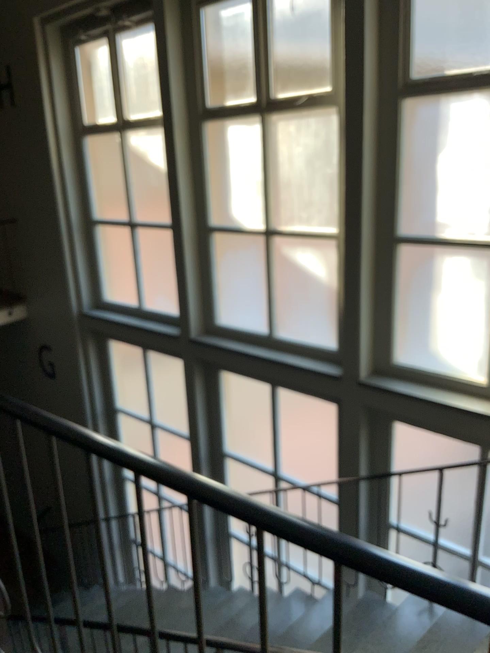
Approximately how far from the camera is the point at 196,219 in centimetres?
451

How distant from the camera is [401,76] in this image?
10.4 feet

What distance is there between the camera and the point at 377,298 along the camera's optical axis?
359 centimetres

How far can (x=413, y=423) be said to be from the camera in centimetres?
348

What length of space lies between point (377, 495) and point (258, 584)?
316cm

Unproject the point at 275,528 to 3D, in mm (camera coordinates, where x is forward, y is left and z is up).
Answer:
(826, -44, -303)

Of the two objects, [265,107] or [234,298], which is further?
[234,298]

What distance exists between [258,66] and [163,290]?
2018mm

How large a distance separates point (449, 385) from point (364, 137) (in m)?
1.59

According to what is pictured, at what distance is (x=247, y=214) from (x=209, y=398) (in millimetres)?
1655

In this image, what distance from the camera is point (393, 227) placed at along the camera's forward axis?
11.4ft

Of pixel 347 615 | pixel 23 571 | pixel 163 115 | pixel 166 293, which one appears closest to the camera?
pixel 23 571

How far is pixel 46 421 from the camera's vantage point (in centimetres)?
125

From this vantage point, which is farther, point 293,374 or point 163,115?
point 163,115

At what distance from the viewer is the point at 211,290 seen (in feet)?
15.5

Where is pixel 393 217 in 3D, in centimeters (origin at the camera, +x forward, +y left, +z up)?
(346, -92, 67)

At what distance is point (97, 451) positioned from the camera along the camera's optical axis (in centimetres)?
111

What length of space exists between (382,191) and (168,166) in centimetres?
184

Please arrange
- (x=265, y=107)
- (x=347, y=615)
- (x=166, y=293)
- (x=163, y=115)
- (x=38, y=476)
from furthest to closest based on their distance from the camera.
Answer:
(x=166, y=293) → (x=163, y=115) → (x=265, y=107) → (x=347, y=615) → (x=38, y=476)

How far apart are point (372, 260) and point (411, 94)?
3.22ft

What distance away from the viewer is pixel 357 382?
3.69 meters

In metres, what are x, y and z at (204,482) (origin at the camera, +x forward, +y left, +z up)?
(0.93, 0.07, -0.26)
